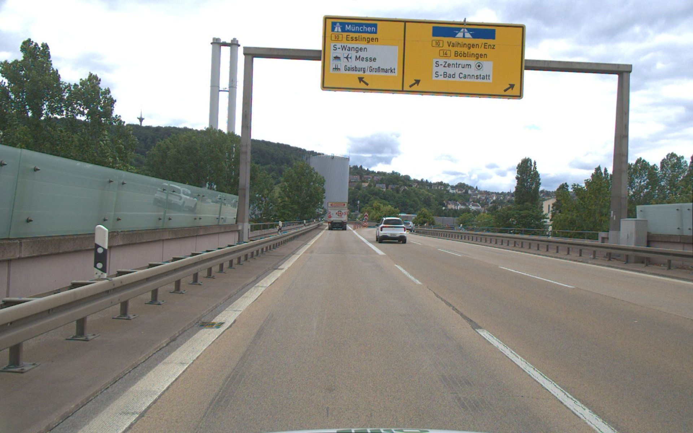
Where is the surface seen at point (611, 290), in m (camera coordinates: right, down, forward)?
(5.79, 1.64, 12.98)

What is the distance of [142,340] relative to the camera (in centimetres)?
677

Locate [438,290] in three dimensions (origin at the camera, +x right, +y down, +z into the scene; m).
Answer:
(1.86, 1.59, 12.61)

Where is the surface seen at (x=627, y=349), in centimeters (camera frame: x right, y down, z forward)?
(327, 155, 692)

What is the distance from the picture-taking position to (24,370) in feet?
17.0

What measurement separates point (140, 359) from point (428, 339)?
3468 mm

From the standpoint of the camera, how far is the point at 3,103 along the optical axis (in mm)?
26356

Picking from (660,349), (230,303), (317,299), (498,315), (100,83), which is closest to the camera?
(660,349)

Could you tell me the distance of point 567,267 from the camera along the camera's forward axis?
19.3 m

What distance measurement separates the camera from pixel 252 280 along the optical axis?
44.7 feet

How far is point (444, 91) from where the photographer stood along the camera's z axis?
2299 centimetres

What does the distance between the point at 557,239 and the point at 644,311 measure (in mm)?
17556

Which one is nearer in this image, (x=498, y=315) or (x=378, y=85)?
(x=498, y=315)

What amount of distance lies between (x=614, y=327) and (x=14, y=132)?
76.6 ft

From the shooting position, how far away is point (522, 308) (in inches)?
400

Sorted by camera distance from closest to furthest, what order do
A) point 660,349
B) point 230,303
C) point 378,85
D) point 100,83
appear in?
point 660,349, point 230,303, point 378,85, point 100,83

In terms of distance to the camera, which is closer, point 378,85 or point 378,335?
point 378,335

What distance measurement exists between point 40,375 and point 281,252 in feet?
65.0

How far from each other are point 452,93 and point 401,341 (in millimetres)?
17175

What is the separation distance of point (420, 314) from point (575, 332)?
94.0 inches

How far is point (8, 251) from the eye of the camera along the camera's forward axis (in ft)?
21.2

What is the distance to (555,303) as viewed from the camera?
10.7m

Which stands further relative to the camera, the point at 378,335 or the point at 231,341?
the point at 378,335
